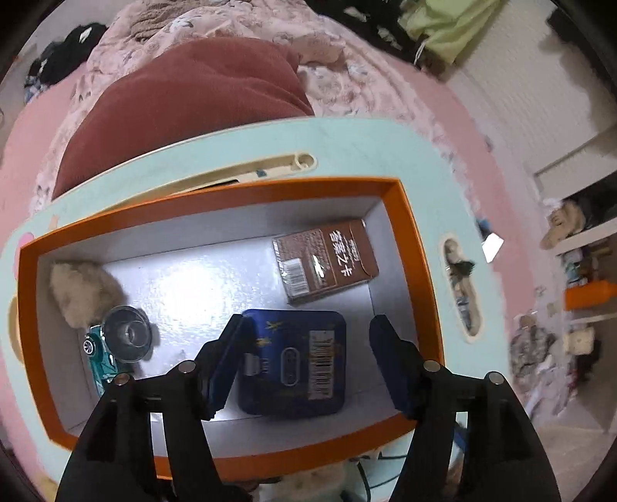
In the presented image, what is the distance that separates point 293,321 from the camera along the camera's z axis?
0.142m

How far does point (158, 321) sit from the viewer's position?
0.464 ft

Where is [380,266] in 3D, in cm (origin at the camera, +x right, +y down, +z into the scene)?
(4.9, 0.6, 15.8)

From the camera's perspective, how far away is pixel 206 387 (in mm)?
68

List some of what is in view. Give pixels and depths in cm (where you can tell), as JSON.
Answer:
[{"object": "orange box", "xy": [409, 216]}, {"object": "dark blue tin", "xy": [297, 363], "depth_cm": 13.6}, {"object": "teal toy car", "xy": [98, 359]}, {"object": "beige fluffy ball", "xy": [81, 286]}, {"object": "small glass", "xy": [127, 334]}, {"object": "brown carton", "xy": [328, 263], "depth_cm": 15.3}]

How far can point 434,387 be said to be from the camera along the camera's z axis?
67 millimetres

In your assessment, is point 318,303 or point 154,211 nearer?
point 154,211

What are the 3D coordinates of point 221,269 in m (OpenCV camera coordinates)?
(-0.061, 0.008, 0.158)

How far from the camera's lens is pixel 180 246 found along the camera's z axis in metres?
0.150

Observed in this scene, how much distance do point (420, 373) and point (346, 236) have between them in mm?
104

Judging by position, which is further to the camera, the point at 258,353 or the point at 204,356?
the point at 258,353

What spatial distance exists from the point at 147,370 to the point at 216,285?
86 mm

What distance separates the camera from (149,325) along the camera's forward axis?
136 millimetres

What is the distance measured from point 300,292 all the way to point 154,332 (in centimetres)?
11.1

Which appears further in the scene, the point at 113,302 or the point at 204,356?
the point at 113,302

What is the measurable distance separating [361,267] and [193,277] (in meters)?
0.116

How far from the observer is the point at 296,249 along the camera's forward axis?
15.1 cm

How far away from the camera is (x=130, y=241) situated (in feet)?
0.409
